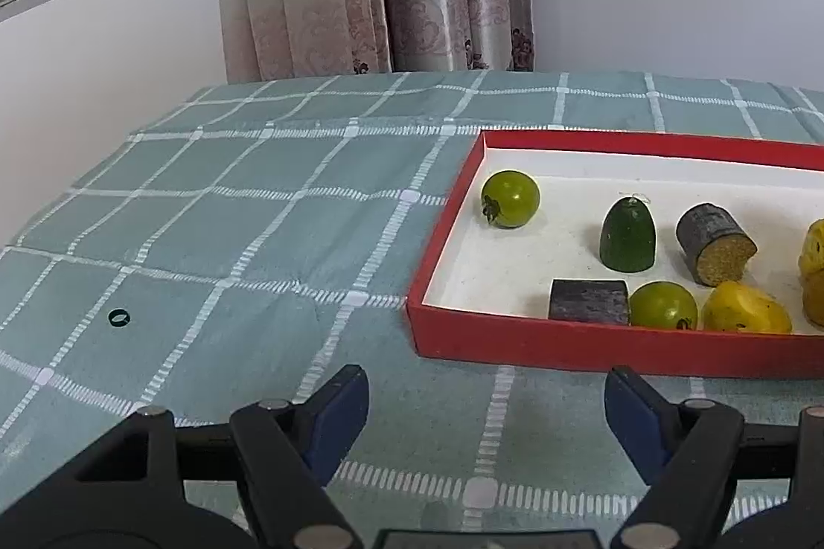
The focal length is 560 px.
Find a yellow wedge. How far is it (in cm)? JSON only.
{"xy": [745, 310], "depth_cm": 22.8}
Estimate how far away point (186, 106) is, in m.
0.60
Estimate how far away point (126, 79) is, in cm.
72.6
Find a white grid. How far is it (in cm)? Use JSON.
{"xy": [297, 193], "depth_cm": 40.1}
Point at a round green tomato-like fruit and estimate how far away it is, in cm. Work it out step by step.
Pixel: (509, 198)
Edge pixels: (481, 199), (540, 199)
Span in pixels = 540 - 481 = 59 px
Actual span ≈ 3.5 cm
Distance = focal length · actual span / span in pixels = 560 · 3.5 / 59 = 33.2 cm
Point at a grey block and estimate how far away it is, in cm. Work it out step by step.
Pixel: (588, 300)
Edge pixels: (549, 301), (627, 302)
Span in pixels = √((627 - 549)² + (302 - 301)²) = 78 px
Actual span ≈ 3.4 cm
Distance = focal length · actual span / span in pixels = 560 · 3.4 / 78 = 24.4 cm
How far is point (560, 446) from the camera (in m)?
0.22
